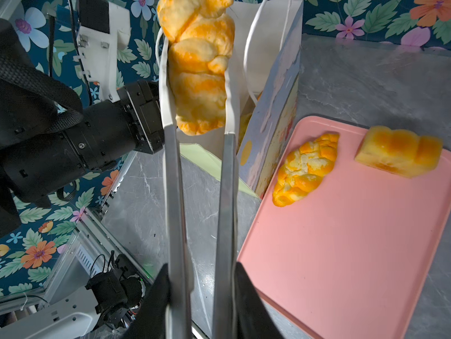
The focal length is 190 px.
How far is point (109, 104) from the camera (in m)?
0.189
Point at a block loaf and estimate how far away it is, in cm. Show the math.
Location: (397, 155)
Edge pixels: (393, 173), (404, 129)
Size in pixels = √((404 - 393)² + (173 - 129)²) = 45 px
True size ≈ 7.8 cm
Distance = focal length · true size / size in pixels = 190 · 7.8 / 45 = 32.9 cm
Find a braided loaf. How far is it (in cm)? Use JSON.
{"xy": [304, 167], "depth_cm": 39.0}
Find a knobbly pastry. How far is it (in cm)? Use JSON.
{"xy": [199, 73], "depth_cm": 12.6}
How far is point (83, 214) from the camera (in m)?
0.655
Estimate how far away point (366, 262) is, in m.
0.341
